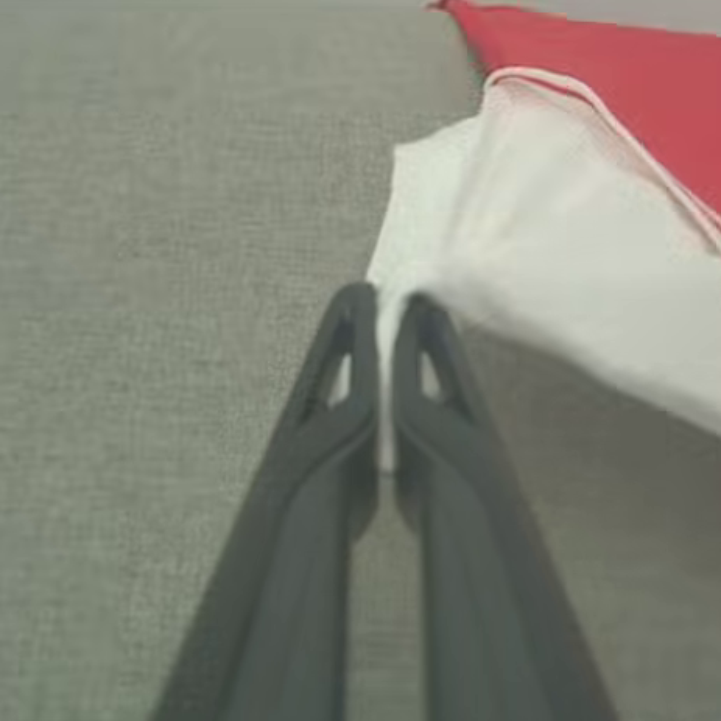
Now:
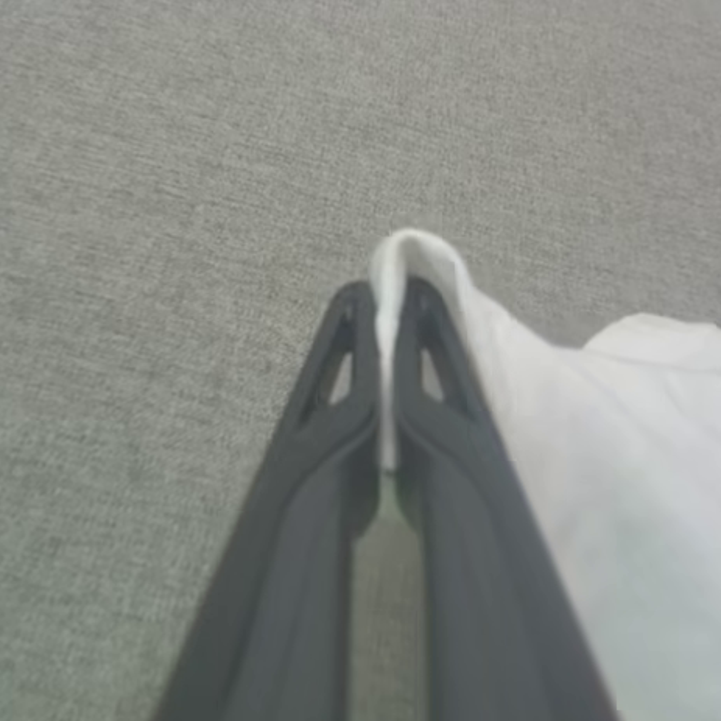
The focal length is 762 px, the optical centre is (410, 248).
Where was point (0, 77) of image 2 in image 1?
[60, 690]
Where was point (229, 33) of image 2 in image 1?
hidden
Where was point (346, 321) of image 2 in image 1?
on the gripper
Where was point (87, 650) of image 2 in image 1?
out of view
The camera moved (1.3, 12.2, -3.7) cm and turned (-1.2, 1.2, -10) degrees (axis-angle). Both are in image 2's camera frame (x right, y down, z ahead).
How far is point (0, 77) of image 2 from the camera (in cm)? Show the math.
In image 1: (60, 690)
Lens distortion: too large to triangulate
Estimated depth: about 19.8 cm
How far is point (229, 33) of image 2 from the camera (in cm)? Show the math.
In image 1: hidden, so can't triangulate
Estimated depth: about 23.2 cm
